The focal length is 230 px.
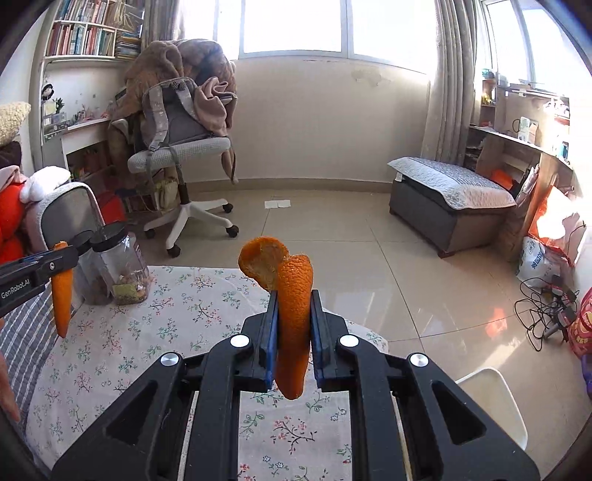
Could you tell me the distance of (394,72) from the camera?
4.038 feet

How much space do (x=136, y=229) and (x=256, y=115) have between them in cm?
115.6

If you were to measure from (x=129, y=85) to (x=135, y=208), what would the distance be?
971 millimetres

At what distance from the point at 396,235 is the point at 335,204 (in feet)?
1.579

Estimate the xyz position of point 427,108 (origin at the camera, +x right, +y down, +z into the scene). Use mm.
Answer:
(920, -937, 1207)

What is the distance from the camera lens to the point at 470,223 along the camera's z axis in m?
0.866

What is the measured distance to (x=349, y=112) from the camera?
1.437m

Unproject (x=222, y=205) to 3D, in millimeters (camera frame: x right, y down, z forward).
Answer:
(-454, -227, 1348)

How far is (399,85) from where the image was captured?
1280 mm

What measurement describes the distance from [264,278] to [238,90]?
1713 millimetres

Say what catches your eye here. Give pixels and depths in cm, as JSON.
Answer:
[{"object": "bench", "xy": [448, 200], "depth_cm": 80.1}, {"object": "office chair", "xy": [181, 159], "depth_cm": 79.1}]

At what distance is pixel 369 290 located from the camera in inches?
32.04

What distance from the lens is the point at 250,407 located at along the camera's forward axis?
244mm

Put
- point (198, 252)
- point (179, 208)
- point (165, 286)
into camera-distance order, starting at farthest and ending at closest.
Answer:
point (179, 208) > point (198, 252) > point (165, 286)

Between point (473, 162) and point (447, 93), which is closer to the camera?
point (447, 93)

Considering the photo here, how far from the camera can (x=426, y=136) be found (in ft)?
4.184

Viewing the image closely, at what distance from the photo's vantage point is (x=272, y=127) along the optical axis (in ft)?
4.991

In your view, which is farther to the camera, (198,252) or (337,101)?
(337,101)
